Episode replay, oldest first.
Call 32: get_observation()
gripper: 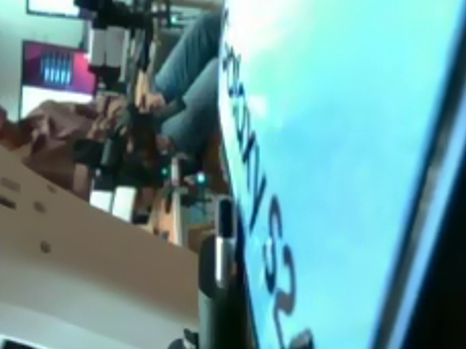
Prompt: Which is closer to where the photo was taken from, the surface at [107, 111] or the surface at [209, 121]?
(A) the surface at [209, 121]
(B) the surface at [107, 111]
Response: (A)

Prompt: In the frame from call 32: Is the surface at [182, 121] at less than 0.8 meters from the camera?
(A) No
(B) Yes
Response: (A)

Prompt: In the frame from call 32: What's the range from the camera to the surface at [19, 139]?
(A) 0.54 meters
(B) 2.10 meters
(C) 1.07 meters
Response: (B)

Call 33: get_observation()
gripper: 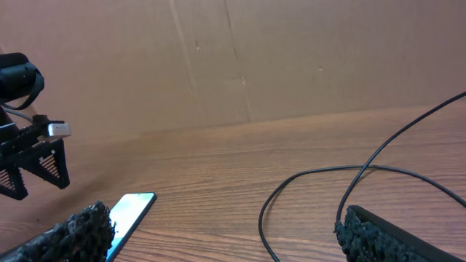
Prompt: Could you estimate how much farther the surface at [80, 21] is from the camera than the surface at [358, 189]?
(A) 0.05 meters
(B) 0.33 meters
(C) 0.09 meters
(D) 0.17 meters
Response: (B)

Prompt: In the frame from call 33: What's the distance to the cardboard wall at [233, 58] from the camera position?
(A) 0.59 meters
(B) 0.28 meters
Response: (A)

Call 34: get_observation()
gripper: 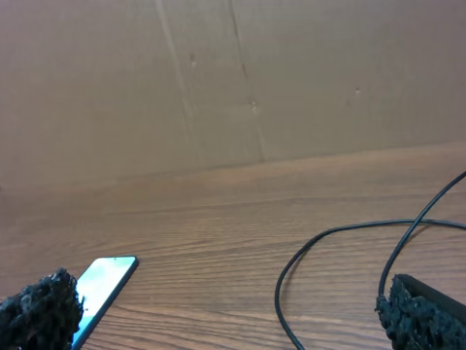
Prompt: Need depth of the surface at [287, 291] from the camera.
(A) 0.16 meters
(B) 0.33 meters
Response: (B)

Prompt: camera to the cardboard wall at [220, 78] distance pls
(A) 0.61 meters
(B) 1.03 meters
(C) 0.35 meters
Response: (A)

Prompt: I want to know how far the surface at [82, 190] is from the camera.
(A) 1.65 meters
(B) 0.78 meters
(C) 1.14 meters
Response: (B)

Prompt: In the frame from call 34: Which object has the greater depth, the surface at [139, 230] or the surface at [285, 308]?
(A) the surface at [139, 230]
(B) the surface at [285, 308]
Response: (A)

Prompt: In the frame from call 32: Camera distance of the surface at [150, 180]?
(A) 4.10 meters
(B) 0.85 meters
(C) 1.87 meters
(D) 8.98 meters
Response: (C)

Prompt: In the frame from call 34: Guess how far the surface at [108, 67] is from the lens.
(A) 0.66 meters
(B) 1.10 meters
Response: (A)

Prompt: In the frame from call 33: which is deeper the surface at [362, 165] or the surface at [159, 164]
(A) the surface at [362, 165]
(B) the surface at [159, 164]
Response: (B)

